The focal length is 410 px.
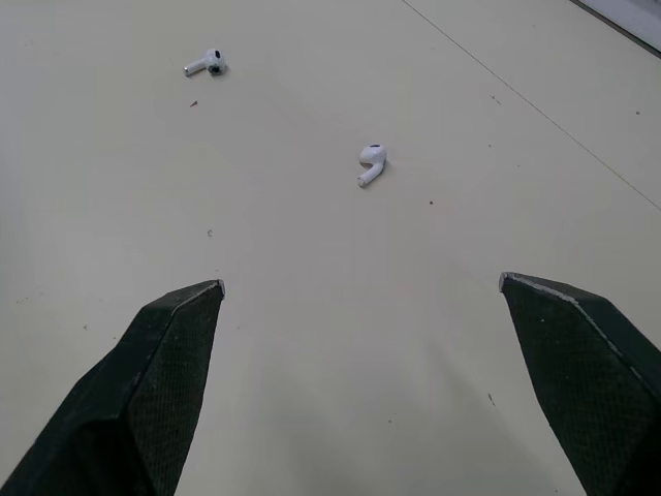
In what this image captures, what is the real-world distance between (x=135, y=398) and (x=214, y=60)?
0.285 meters

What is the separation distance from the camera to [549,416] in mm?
81

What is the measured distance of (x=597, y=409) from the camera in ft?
0.219

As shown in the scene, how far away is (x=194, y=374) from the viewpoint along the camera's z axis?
81 millimetres

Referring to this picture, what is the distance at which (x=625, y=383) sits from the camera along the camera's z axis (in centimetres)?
6.1

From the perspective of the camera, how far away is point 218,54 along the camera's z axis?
0.962 feet

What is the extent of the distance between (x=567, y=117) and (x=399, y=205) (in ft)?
0.552

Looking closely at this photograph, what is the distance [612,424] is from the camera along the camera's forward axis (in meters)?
0.063

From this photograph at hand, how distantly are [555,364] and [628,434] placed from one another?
0.019 m

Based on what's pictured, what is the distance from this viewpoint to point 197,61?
0.294 meters

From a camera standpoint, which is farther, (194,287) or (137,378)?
(194,287)

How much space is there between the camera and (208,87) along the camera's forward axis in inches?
11.28

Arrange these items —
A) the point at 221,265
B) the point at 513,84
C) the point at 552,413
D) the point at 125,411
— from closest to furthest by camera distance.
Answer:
the point at 125,411
the point at 552,413
the point at 221,265
the point at 513,84

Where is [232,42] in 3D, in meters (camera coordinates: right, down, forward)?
(-0.077, -0.164, 0.314)

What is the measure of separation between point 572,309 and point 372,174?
186 millimetres

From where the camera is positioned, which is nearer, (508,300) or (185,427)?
(185,427)

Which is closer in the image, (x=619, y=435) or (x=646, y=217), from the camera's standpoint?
(x=619, y=435)

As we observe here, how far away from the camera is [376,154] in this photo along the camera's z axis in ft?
0.818

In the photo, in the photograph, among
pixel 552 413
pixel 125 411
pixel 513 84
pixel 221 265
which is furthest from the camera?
pixel 513 84

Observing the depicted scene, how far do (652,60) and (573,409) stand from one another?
41.7 centimetres

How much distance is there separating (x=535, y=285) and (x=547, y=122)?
0.262 metres

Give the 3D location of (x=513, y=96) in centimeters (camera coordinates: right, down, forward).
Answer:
(14.3, -12.1, 31.1)

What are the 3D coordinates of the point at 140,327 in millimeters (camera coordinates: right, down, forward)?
(-34, 14, 71)
